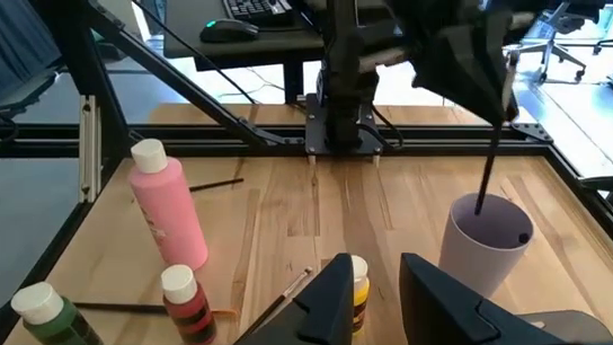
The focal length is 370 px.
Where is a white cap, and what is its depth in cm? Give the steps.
Pixel: (37, 302)
Opposite edges: (24, 289), (53, 318)
Apparent size = sqrt((53 - 24)^2 + (318 - 289)^2) = 41 px
Real size: about 3.2 cm
Distance = focal length * real size / apparent size = 370 * 3.2 / 41 = 28.9 cm
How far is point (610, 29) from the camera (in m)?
3.350
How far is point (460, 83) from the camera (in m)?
0.268
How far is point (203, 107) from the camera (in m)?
0.532
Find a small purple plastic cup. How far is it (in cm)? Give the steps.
Pixel: (486, 257)
Opposite edges: (448, 218), (516, 261)
Apparent size = sqrt((516 - 448)^2 + (261 - 218)^2) = 80 px
Real size: about 6.7 cm
Distance = focal length * real size / apparent size = 370 * 6.7 / 80 = 31.0 cm
